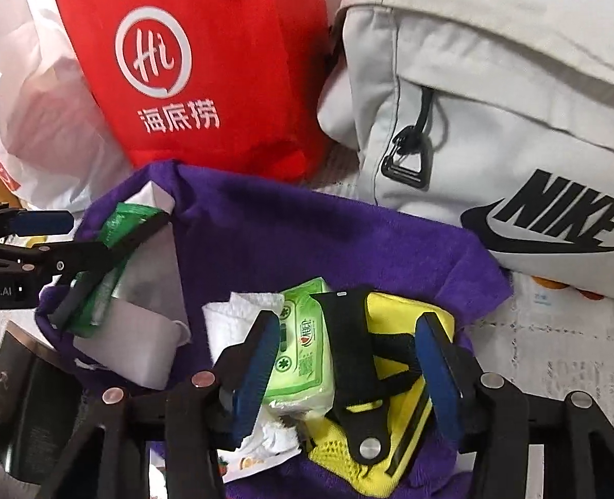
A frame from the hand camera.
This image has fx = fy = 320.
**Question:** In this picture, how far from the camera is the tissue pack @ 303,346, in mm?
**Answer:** I'd say 159 millimeters.

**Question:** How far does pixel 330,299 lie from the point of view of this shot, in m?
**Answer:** That's 0.173 meters.

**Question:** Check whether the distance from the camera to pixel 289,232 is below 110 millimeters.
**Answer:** no

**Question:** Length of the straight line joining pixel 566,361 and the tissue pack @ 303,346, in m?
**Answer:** Close to 0.187 meters.

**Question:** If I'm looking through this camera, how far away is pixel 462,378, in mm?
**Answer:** Pixel 462,378 sits about 75 millimeters away.

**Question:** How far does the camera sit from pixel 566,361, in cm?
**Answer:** Roughly 16.0 centimeters.

